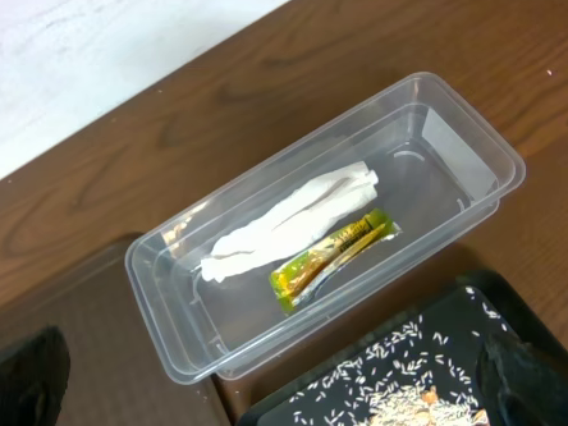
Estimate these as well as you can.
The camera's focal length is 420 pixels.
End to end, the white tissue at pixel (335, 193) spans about 0.198 m.
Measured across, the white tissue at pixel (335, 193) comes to 0.051 m.
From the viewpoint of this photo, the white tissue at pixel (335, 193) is 0.413 m away.
